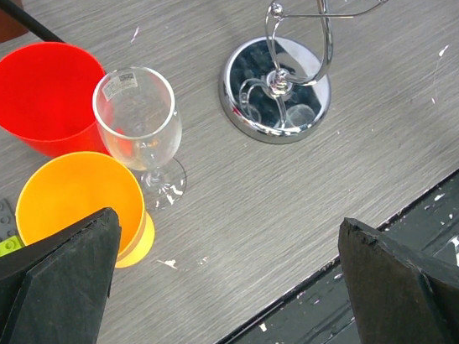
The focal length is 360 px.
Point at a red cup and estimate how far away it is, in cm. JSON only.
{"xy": [40, 83], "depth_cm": 30.1}
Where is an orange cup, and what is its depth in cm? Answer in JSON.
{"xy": [82, 182], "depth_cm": 28.4}
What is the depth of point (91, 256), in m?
0.12
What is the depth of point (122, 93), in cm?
23.3
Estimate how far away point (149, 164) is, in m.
0.26
